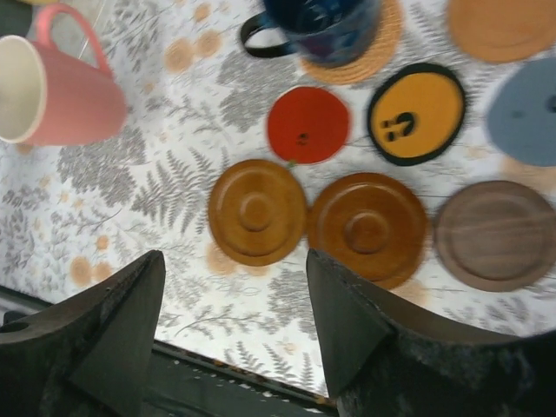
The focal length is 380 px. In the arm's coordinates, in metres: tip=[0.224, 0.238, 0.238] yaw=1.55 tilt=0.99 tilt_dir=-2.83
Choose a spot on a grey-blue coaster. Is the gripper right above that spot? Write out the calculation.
Grey-blue coaster: at (550, 112)
Going straight down, the gripper lands at: (344, 239)
Error right in the picture ≈ 0.158 m
Error up in the picture ≈ 0.100 m
Picture right, in the arm's axes = (cos(yaw), sin(yaw)) = (cos(1.55), sin(1.55)) = (0.021, 1.000)
Picture up, in the arm's axes = (-sin(yaw), cos(yaw)) = (-1.000, 0.021)
Move = error right × picture right + error up × picture up = 0.158 × (0.021, 1.000) + 0.100 × (-1.000, 0.021) = (-0.097, 0.160) m
New position = tip + move = (0.224, 0.238) + (-0.097, 0.160) = (0.127, 0.398) m
Length of the move = √((-0.097)² + 0.160²) = 0.187 m
Lined up (within 0.02 m)? 0.187 ≥ 0.02, so no
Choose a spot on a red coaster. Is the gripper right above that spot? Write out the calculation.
Red coaster: at (307, 124)
Going straight down, the gripper lands at: (344, 239)
Error right in the picture ≈ -0.035 m
Error up in the picture ≈ 0.112 m
Picture right, in the arm's axes = (cos(yaw), sin(yaw)) = (cos(1.55), sin(1.55)) = (0.021, 1.000)
Picture up, in the arm's axes = (-sin(yaw), cos(yaw)) = (-1.000, 0.021)
Move = error right × picture right + error up × picture up = -0.035 × (0.021, 1.000) + 0.112 × (-1.000, 0.021) = (-0.113, -0.033) m
New position = tip + move = (0.224, 0.238) + (-0.113, -0.033) = (0.111, 0.205) m
Length of the move = √((-0.113)² + (-0.033)²) = 0.118 m
Lined up (within 0.02 m)? 0.118 ≥ 0.02, so no
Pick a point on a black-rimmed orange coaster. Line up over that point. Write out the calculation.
Black-rimmed orange coaster: at (417, 114)
Going straight down, the gripper lands at: (344, 239)
Error right in the picture ≈ 0.064 m
Error up in the picture ≈ 0.110 m
Picture right, in the arm's axes = (cos(yaw), sin(yaw)) = (cos(1.55), sin(1.55)) = (0.021, 1.000)
Picture up, in the arm's axes = (-sin(yaw), cos(yaw)) = (-1.000, 0.021)
Move = error right × picture right + error up × picture up = 0.064 × (0.021, 1.000) + 0.110 × (-1.000, 0.021) = (-0.109, 0.066) m
New position = tip + move = (0.224, 0.238) + (-0.109, 0.066) = (0.115, 0.304) m
Length of the move = √((-0.109)² + 0.066²) = 0.127 m
Already lined up (within 0.02 m)? 0.127 ≥ 0.02, so no
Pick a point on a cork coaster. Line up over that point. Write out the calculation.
Cork coaster: at (381, 54)
Going straight down, the gripper lands at: (344, 239)
Error right in the picture ≈ 0.036 m
Error up in the picture ≈ 0.168 m
Picture right, in the arm's axes = (cos(yaw), sin(yaw)) = (cos(1.55), sin(1.55)) = (0.021, 1.000)
Picture up, in the arm's axes = (-sin(yaw), cos(yaw)) = (-1.000, 0.021)
Move = error right × picture right + error up × picture up = 0.036 × (0.021, 1.000) + 0.168 × (-1.000, 0.021) = (-0.167, 0.040) m
New position = tip + move = (0.224, 0.238) + (-0.167, 0.040) = (0.057, 0.278) m
Length of the move = √((-0.167)² + 0.040²) = 0.172 m
Already lined up (within 0.02 m)? 0.172 ≥ 0.02, so no
